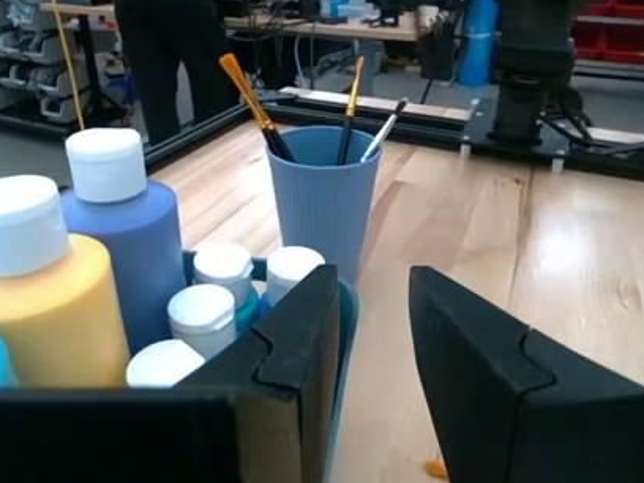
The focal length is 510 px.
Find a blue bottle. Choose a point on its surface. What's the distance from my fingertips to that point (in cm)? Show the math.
Where the fingertips would meet: at (376, 292), depth ≈ 11.0 cm
Blue bottle: at (120, 207), depth ≈ 20.1 cm
Forward = object depth - fingertip depth = 20.1 - 11.0 = 9.1 cm
Right of the fingertips ≈ -9.2 cm
Down from the fingertips ≈ -1.7 cm
Total distance = sqrt(forward^2 + right^2 + down^2) = sqrt(9.1^2 + (-9.2)^2 + (-1.7)^2) = 13.1 cm
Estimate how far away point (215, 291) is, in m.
0.218
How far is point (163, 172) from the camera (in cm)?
57.3
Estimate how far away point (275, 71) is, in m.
2.456
